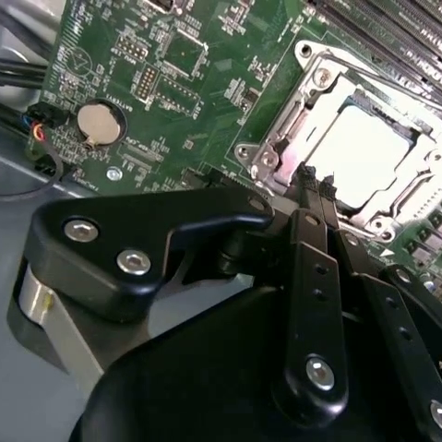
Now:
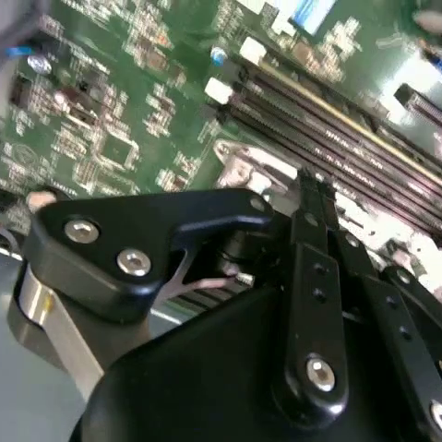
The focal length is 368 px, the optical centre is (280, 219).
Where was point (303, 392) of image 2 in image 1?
on the gripper
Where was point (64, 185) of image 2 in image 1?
[119, 98]
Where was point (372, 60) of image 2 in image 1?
out of view
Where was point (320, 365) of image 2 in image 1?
on the gripper
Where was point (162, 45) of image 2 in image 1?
out of view
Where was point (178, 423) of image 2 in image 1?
on the gripper
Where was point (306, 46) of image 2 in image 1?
out of view
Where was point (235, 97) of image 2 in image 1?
out of view
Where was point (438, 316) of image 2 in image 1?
on the gripper
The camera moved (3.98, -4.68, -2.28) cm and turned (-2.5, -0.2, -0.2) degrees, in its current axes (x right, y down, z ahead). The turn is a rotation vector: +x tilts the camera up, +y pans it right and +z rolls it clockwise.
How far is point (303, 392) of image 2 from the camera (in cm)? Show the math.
Match in image 1: it moves with the camera, so can't triangulate
Estimated depth ≈ 5.8 cm
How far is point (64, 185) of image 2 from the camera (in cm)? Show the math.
Match in image 1: (119, 98)
Lens distortion: small
With the camera's turn undone = (119, 98) rotated by (2.5, 0.2, 0.2) degrees = (118, 80)
Shift in y = 80 - 185 = -105 px
Pixels from centre = 80 - 219 = -139 px
Depth = (focal length · move down - pixels from centre · move ahead) / shift = (368 · (-4.68) - (-139) · (-2.28)) / (-105) = (-1722.24 - 316.92) / (-105) = -2039.16 / (-105) = 19.4 cm
